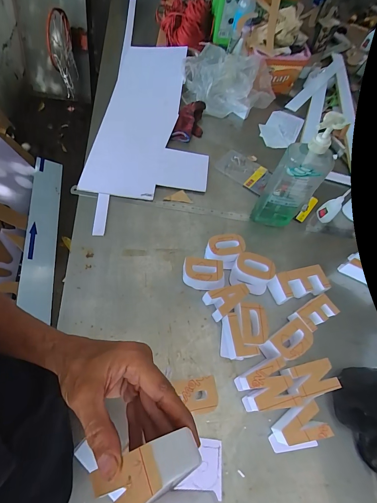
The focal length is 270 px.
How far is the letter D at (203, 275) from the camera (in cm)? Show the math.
Opposite edges: (182, 274), (224, 274)
Actual size ≈ 9.2 cm
Size in pixels = 224 − 182 = 42 px
Depth = focal length × actual size / size in pixels = 270 × 9.2 / 42 = 59.1 cm
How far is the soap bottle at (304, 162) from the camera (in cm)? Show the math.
Opposite edges: (341, 113), (261, 224)
Actual size ≈ 29.5 cm
Size in pixels = √((341 − 261)² + (224 − 113)²) = 137 px
Depth = focal length × actual size / size in pixels = 270 × 29.5 / 137 = 58.1 cm
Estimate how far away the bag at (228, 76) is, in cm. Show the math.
Opposite edges: (182, 94), (274, 94)
Actual size ≈ 29.8 cm
Size in pixels = 274 − 182 = 92 px
Depth = focal length × actual size / size in pixels = 270 × 29.8 / 92 = 87.5 cm
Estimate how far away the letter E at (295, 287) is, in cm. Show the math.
Opposite edges: (269, 291), (325, 276)
Actual size ≈ 13.0 cm
Size in pixels = √((325 − 269)² + (291 − 276)²) = 58 px
Depth = focal length × actual size / size in pixels = 270 × 13.0 / 58 = 60.5 cm
